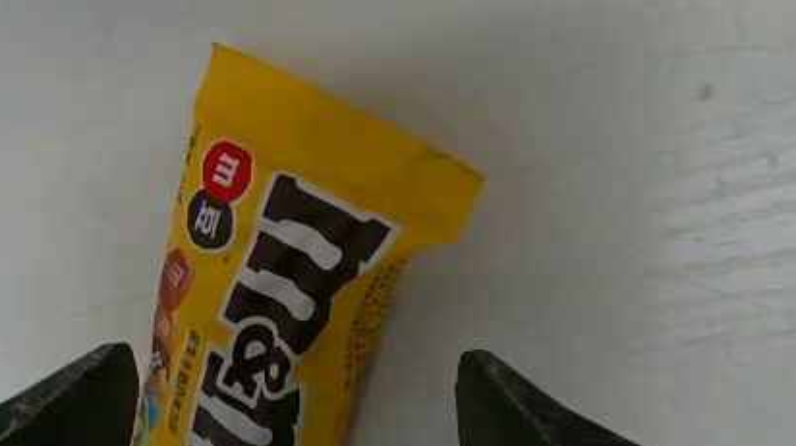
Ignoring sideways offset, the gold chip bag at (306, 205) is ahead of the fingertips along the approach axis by 2.0 centimetres.
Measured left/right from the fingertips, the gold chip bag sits 0.3 centimetres right.
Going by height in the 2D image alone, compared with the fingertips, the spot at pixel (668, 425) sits lower.
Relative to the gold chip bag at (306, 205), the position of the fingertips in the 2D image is lower.
